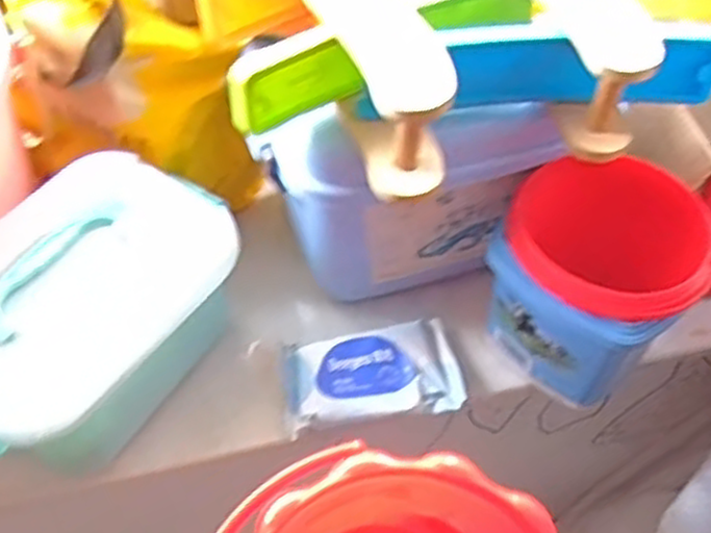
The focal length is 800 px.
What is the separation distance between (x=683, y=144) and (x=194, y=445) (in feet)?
1.332

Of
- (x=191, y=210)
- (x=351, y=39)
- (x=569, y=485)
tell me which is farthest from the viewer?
(x=569, y=485)

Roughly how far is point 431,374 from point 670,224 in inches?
7.66

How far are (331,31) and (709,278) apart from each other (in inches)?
11.17

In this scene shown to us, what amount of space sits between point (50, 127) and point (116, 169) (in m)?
0.106

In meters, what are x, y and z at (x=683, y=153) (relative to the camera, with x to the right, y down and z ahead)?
(0.233, -0.080, 0.564)

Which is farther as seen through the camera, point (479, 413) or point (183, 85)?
point (479, 413)

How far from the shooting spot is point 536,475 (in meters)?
0.867

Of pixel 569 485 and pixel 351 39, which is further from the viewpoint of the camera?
pixel 569 485

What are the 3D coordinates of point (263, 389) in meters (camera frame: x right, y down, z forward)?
(-0.067, 0.090, 0.585)

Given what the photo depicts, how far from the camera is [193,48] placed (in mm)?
576

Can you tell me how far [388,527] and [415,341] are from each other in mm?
190

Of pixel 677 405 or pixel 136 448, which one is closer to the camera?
pixel 136 448

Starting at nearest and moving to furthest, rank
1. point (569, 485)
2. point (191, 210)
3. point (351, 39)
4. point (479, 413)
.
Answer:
point (351, 39) < point (191, 210) < point (479, 413) < point (569, 485)

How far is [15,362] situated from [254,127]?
0.660 feet

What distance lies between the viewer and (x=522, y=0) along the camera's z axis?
1.660 feet

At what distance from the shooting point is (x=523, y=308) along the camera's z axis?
21.62 inches

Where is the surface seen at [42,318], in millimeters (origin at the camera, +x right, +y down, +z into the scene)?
(-195, 32, 500)

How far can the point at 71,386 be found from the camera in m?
0.481

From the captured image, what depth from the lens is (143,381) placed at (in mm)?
561

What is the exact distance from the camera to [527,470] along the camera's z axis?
2.838 feet

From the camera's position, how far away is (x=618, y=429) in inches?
32.01

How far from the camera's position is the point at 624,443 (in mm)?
830
